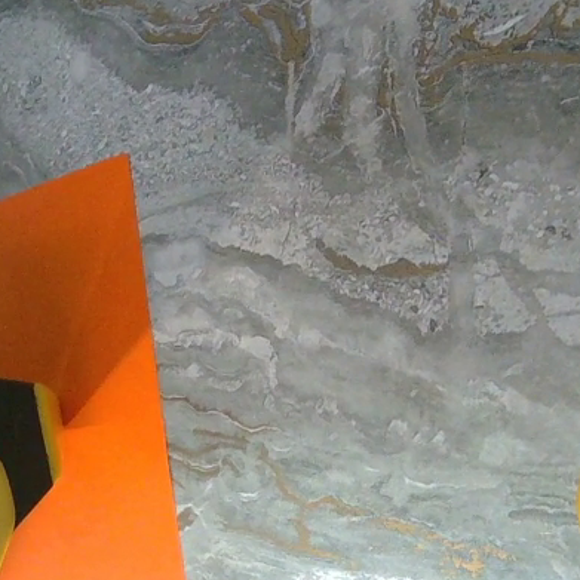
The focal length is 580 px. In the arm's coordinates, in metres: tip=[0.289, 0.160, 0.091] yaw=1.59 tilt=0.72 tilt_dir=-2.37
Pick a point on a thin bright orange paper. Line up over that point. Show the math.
Thin bright orange paper: at (22, 290)
Spot straight below the gripper: (437, 406)
Error right in the image ~ -0.174 m
Error up in the image ~ 0.036 m
Image right, in the arm's axes = (cos(yaw), sin(yaw)) = (cos(1.59), sin(1.59)) = (-0.019, 1.000)
Image up, in the arm's axes = (-sin(yaw), cos(yaw)) = (-1.000, -0.019)
Move = error right * image right + error up * image up = -0.174 * (-0.019, 1.000) + 0.036 * (-1.000, -0.019) = (-0.033, -0.175) m
Target = tip + move = (0.289, 0.160) + (-0.033, -0.175) = (0.256, -0.015) m
Length of the move = sqrt((-0.033)**2 + (-0.175)**2) = 0.178 m
Lined up to begin with (within 0.02 m)? 0.178 >= 0.02, so no
